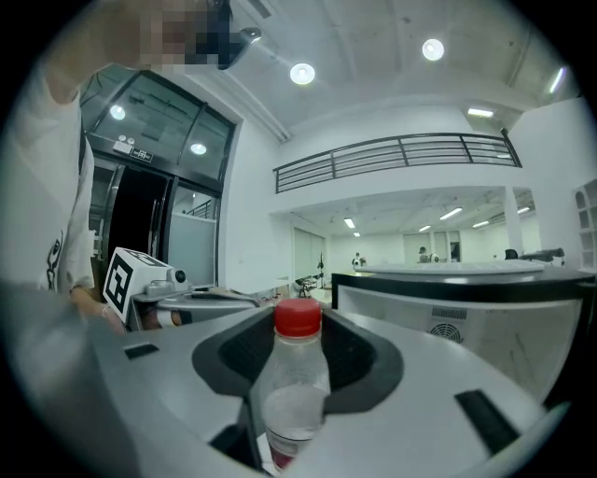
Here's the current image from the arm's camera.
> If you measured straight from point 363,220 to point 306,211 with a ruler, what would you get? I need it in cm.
211
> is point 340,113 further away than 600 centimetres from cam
No.
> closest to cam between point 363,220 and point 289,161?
point 289,161
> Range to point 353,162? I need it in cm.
279
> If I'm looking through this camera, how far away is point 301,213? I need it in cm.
445
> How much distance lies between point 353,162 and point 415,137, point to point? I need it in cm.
157
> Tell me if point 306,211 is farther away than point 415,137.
Yes.
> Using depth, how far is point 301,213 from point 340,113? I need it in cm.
315
